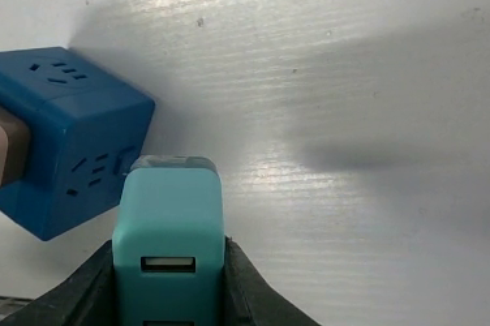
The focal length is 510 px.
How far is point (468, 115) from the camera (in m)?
0.17
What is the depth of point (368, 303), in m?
0.21
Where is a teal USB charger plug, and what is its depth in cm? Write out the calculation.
Location: (170, 240)
Edge pixels: (113, 256), (223, 258)
Apparent size = sqrt((223 - 113)^2 + (258 - 256)^2) = 110 px
Real size: about 2.5 cm
Depth = focal length * real size / apparent size = 510 * 2.5 / 110 = 11.6 cm
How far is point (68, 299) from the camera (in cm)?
9.9
